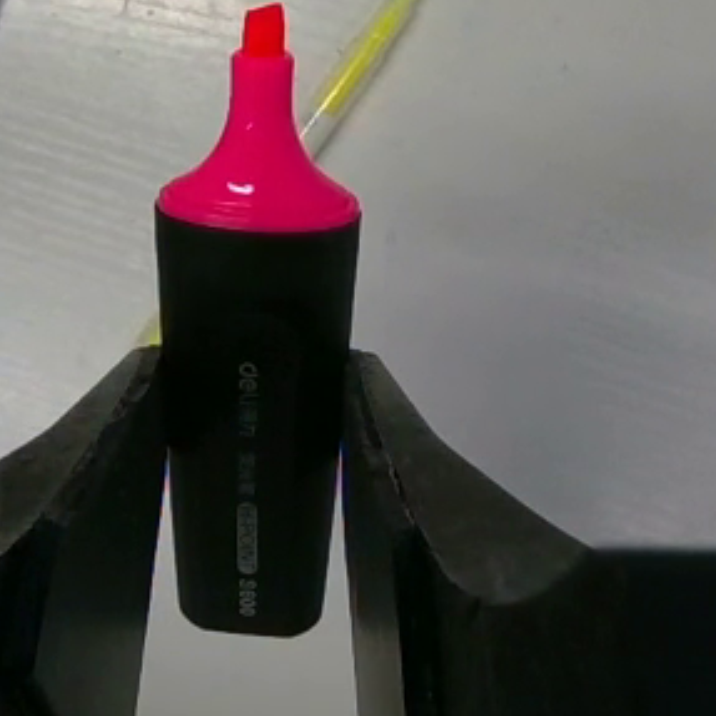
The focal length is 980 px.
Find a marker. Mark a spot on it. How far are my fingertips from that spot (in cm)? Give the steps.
Where the fingertips would meet: pixel (252, 376), depth ≈ 14.9 cm
Marker: pixel (255, 230), depth ≈ 12.6 cm
Forward = object depth − fingertip depth = 12.6 − 14.9 = -2.3 cm
Right of the fingertips ≈ 0.1 cm
Down from the fingertips ≈ -2.2 cm
Straight-line distance = √(forward² + right² + down²) = √((-2.3)² + 0.1² + (-2.2)²) = 3.2 cm
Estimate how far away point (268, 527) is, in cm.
14.5
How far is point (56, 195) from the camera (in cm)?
27.2
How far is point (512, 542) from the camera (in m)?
0.078
